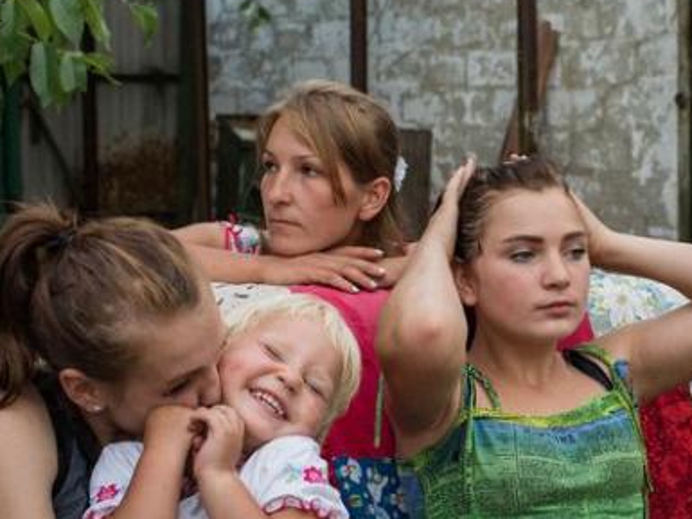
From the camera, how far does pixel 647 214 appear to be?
7.93 meters

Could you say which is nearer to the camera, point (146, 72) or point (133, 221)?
point (133, 221)

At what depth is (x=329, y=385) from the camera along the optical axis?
2.40 m

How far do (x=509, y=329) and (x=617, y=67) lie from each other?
5653 mm

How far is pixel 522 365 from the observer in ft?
8.54

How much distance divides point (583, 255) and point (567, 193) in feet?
0.33

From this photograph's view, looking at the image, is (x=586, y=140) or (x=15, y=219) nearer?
(x=15, y=219)

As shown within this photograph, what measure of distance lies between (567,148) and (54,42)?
5.27 metres

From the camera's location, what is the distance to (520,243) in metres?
2.52

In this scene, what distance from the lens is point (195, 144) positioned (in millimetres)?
9778

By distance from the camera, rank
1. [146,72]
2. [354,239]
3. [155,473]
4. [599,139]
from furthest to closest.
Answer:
[146,72]
[599,139]
[354,239]
[155,473]

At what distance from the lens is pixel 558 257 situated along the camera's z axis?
2511 mm

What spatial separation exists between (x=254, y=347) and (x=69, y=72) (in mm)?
978

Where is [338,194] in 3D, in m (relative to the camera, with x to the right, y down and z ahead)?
(-0.01, -0.12, 2.98)

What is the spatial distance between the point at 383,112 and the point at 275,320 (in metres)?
0.70

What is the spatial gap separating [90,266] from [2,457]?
10.8 inches

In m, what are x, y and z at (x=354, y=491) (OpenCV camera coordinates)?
(0.02, 0.38, 2.72)

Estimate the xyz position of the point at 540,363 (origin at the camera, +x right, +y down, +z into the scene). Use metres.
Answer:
(0.31, 0.17, 2.61)

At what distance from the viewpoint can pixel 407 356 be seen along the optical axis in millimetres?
2384

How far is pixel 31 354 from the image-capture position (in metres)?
2.33

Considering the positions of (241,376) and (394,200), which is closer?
(241,376)

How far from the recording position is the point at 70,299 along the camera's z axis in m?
2.24

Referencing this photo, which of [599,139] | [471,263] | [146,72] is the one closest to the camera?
[471,263]
